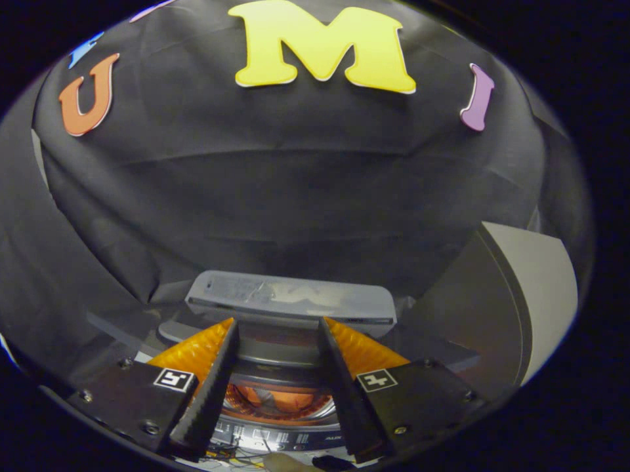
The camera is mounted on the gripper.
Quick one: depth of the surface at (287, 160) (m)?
0.440 metres
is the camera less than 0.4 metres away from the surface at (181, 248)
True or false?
False
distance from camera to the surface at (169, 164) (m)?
0.399 metres
